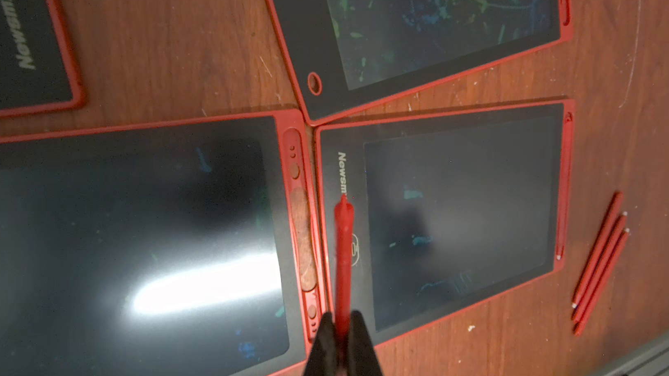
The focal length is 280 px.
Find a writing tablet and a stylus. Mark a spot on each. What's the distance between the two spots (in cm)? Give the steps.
Writing tablet: pixel (129, 284), depth ≈ 13.1 cm
Stylus: pixel (616, 203), depth ≈ 26.9 cm
Gap in the image plane ≈ 36.8 cm
Depth gap = 26.9 - 13.1 = 13.8 cm
Total distance = √(gap in the image plane² + depth gap²) = √(36.8² + 13.8²) = 39.3 cm
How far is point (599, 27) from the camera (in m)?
0.227
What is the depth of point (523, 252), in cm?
23.0
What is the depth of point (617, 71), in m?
0.244
